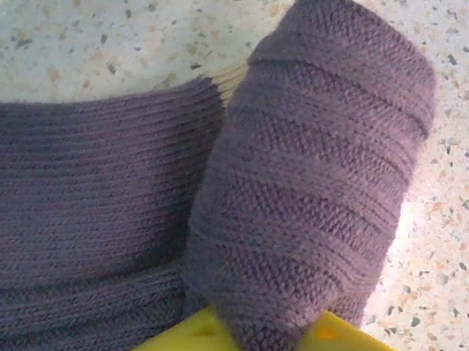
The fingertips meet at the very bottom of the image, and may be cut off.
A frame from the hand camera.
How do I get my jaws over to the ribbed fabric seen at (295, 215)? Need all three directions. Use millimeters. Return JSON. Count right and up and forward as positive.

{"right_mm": 5, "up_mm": 31, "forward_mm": -1}

